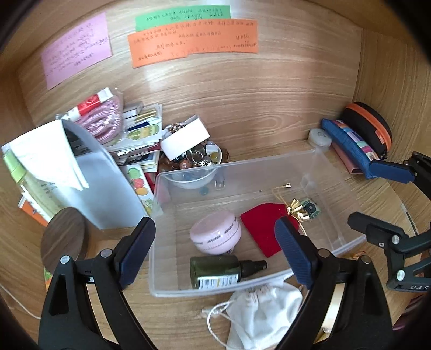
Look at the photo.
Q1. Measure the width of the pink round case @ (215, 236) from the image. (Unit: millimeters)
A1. Around 57 millimeters.

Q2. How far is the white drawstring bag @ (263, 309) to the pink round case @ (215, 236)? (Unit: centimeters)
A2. Around 9.6 centimeters.

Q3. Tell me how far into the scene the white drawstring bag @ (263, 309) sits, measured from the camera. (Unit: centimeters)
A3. Around 11.5 centimeters.

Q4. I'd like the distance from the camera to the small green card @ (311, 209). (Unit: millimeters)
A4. Around 226 millimeters.

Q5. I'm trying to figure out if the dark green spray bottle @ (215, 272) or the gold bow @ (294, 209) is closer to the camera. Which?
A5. The dark green spray bottle.

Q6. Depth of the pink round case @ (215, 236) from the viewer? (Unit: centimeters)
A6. Around 17.0 centimeters.

